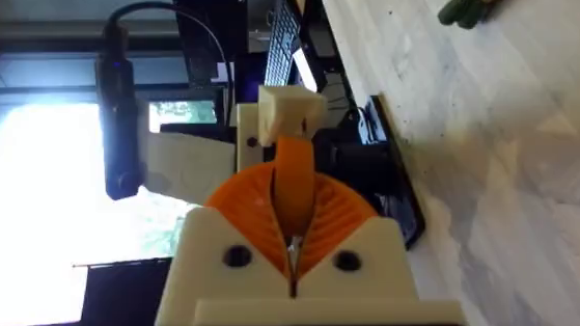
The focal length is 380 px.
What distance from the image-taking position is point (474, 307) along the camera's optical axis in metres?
0.332

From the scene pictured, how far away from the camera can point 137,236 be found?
2063 mm

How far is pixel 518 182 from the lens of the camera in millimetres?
274

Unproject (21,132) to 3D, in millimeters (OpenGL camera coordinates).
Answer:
(-1551, 177, -2157)

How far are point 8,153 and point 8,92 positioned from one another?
405mm

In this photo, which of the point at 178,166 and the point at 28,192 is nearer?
the point at 178,166

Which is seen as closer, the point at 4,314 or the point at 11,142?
the point at 4,314

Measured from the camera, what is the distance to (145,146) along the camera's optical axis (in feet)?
1.136

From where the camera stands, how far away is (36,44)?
2.211 meters

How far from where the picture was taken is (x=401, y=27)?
442 mm

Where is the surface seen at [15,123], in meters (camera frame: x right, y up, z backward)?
(-1.597, 0.232, -2.169)

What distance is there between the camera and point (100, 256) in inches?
76.17

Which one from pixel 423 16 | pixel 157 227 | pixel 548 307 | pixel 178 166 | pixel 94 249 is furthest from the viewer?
pixel 157 227

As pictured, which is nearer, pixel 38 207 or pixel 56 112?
pixel 38 207

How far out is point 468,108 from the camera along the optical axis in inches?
12.85

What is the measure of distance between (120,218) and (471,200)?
208.2cm

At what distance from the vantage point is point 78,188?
208.9 cm

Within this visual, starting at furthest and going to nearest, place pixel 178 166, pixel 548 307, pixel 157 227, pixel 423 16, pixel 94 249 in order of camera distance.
pixel 157 227 → pixel 94 249 → pixel 423 16 → pixel 178 166 → pixel 548 307

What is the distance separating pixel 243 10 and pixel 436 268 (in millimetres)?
1449

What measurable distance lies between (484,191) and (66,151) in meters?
2.365

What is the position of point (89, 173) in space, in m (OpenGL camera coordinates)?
(-1.146, -0.062, -2.151)

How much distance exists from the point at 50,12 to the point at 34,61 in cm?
30.6

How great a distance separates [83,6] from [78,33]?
6.30 inches
